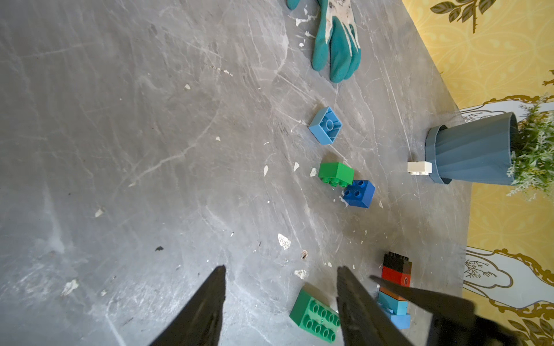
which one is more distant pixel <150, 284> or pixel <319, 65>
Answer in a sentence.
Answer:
Pixel <319, 65> is deeper.
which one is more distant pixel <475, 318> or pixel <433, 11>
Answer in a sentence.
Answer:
Pixel <433, 11> is deeper.
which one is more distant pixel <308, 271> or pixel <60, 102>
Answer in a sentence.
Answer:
Pixel <308, 271> is deeper.
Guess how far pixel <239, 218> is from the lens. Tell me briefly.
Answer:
Depth: 197 millimetres.
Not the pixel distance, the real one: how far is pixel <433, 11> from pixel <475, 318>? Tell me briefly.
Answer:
Roughly 570 millimetres.
